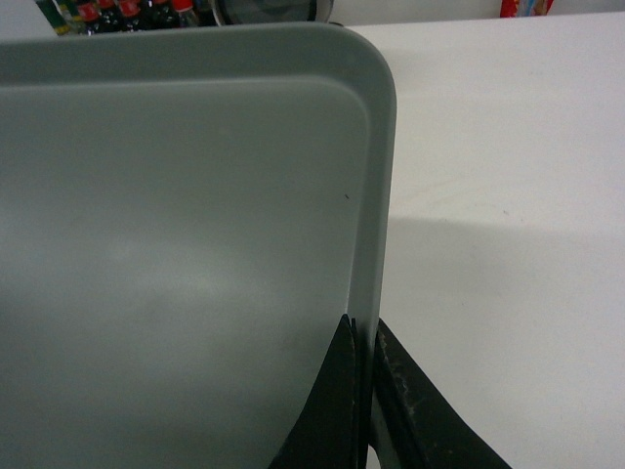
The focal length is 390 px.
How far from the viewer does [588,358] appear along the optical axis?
210 mm

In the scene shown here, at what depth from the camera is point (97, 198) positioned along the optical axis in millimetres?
138

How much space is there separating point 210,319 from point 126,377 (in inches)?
1.13

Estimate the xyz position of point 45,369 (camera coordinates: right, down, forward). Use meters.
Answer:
(-0.082, 0.038, 0.116)

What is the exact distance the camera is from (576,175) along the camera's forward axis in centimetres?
28.7

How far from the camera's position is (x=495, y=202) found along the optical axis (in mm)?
280

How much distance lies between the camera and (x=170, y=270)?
0.121 meters

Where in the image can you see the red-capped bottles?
[117, 15]

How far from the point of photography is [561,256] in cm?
24.5

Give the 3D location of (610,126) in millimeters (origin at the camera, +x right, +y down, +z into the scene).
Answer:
(241, -96, 321)

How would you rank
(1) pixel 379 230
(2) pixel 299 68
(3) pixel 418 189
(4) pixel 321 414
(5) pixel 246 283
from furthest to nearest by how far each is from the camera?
(3) pixel 418 189, (2) pixel 299 68, (5) pixel 246 283, (1) pixel 379 230, (4) pixel 321 414

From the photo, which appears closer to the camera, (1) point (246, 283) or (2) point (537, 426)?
(1) point (246, 283)

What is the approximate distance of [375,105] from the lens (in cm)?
12.7

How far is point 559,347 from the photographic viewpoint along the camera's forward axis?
21.6 centimetres

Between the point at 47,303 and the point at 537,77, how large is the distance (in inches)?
16.62

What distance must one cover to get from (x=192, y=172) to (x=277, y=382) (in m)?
0.077

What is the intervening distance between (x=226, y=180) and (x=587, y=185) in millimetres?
273

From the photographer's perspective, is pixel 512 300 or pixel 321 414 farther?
pixel 512 300
